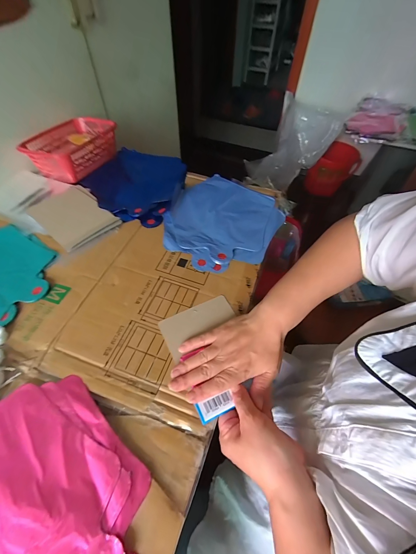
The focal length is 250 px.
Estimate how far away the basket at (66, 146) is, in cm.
60.4
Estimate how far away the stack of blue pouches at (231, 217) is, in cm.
50.7
